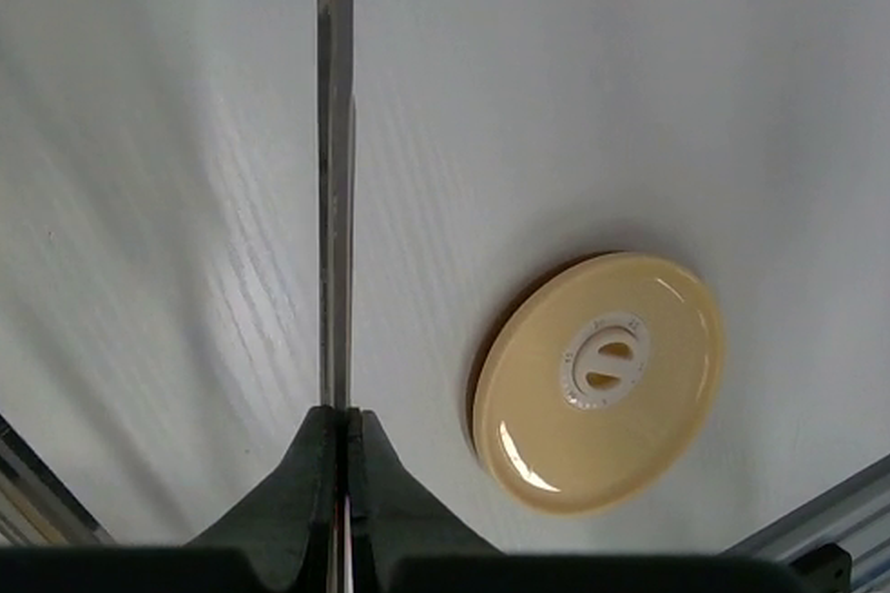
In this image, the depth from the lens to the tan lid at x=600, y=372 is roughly 280 millimeters.
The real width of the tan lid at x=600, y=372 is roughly 111 millimeters.
